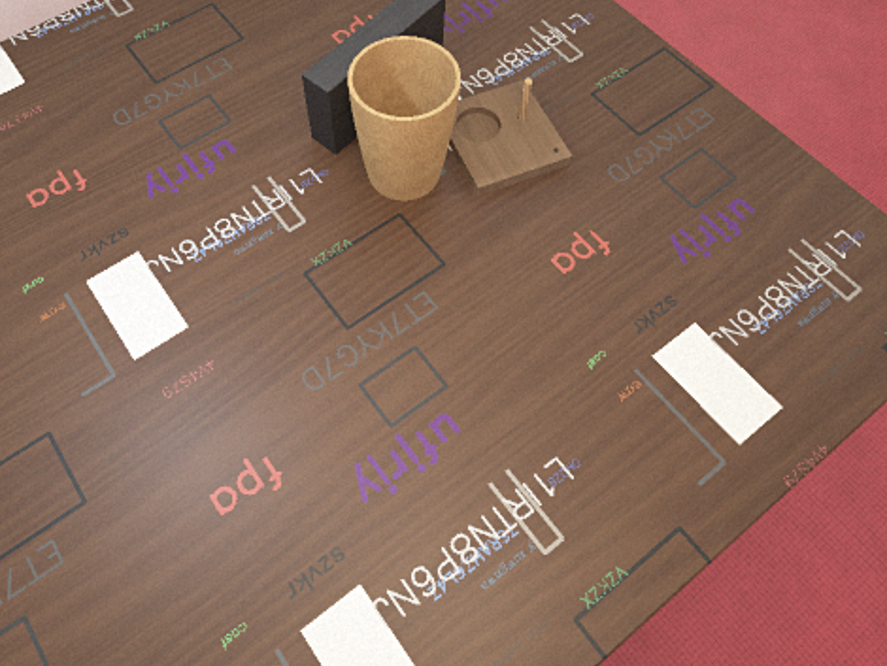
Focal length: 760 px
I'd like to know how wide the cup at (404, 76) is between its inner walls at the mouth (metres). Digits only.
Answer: 0.087
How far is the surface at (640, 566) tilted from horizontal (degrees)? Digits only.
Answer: 0
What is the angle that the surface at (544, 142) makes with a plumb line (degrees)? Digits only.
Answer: 89
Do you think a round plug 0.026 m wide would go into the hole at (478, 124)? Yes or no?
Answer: Yes.
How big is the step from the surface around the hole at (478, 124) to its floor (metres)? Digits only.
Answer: 0.009
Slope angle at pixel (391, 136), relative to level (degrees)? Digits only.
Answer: 87
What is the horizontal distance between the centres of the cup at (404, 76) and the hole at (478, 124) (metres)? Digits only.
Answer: 0.088
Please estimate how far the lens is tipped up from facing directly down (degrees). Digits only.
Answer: 25
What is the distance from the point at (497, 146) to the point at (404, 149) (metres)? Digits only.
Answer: 0.135
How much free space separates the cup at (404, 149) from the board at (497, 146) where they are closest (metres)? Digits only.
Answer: 0.016
